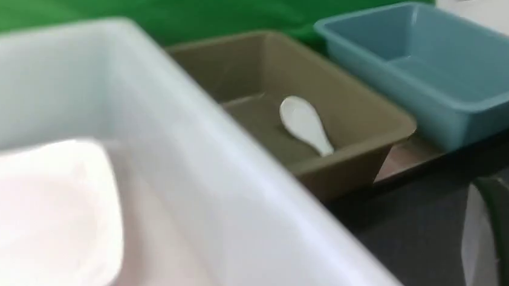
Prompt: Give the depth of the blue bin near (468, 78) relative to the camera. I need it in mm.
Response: It's 840 millimeters away.

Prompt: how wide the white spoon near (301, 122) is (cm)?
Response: 4.0 centimeters wide.

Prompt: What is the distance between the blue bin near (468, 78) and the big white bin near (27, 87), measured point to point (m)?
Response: About 0.604 meters, straight-line.

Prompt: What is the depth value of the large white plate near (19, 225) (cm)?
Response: It's 50.3 centimeters away.

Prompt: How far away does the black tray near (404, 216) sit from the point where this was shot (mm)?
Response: About 564 millimeters from the camera.

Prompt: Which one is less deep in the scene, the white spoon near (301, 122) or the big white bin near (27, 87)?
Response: The big white bin, it seems.

